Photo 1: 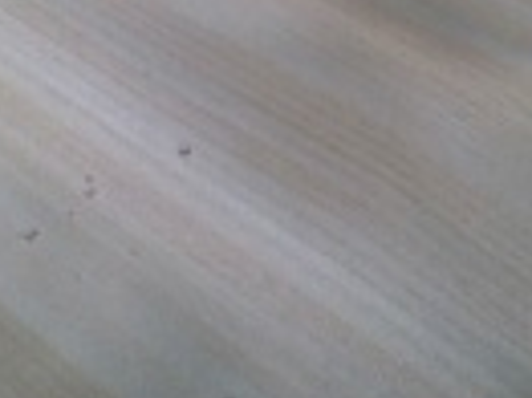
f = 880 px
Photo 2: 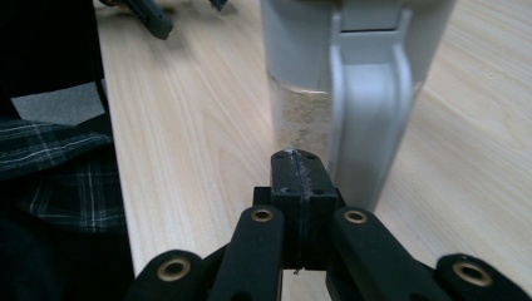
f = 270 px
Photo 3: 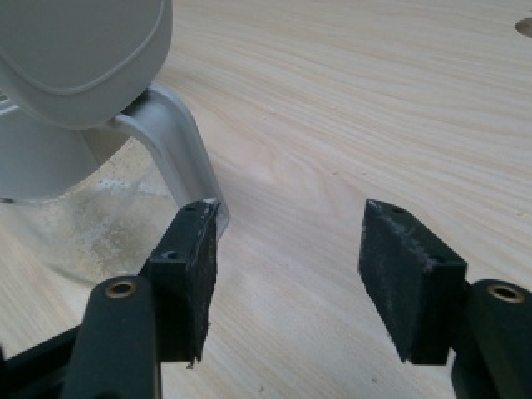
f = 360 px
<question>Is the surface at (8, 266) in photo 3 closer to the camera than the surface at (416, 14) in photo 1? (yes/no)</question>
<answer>no</answer>
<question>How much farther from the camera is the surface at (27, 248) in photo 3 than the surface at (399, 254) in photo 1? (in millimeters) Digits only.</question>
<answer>71</answer>
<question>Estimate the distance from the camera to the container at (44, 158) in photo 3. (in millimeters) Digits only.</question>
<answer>121</answer>
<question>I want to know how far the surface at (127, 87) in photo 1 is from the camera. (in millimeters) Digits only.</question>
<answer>146</answer>
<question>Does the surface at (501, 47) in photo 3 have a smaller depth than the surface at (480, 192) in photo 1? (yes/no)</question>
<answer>no</answer>
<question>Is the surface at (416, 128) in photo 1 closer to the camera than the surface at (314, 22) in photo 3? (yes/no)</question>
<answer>yes</answer>
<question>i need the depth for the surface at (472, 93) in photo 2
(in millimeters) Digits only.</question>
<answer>201</answer>
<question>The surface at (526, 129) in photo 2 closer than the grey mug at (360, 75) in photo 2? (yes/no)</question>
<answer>no</answer>
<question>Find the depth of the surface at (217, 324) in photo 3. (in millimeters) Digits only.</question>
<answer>163</answer>
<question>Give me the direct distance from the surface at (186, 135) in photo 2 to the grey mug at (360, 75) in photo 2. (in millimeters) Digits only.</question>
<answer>145</answer>
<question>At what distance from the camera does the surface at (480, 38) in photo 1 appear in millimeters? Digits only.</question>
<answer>153</answer>
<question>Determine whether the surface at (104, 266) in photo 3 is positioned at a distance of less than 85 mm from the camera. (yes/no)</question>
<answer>no</answer>
